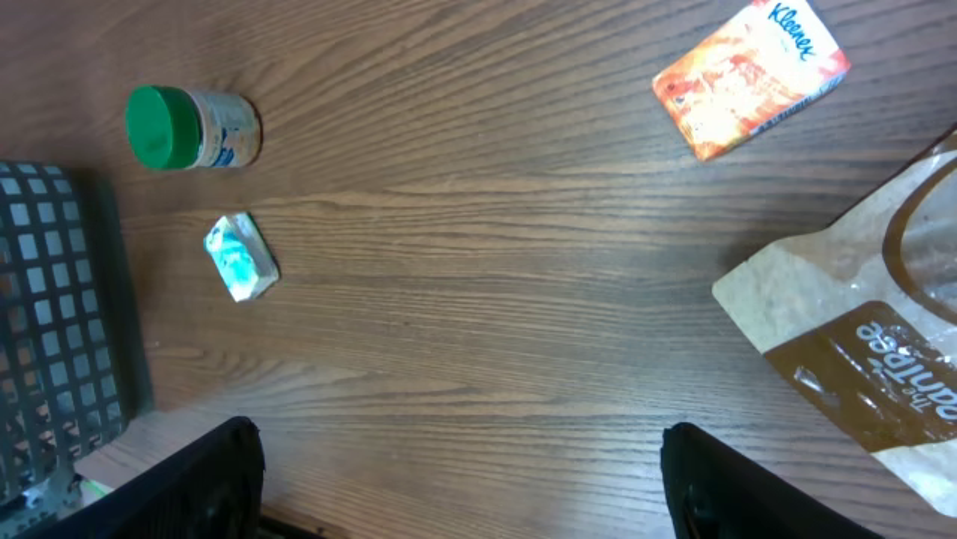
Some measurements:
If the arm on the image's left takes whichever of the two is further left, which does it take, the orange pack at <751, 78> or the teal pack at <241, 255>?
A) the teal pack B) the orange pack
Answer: A
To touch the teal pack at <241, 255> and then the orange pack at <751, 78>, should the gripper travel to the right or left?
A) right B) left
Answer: A
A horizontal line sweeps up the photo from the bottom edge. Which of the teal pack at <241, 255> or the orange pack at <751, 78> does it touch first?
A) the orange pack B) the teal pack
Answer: B
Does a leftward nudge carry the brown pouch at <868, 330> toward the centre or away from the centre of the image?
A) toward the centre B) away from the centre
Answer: A
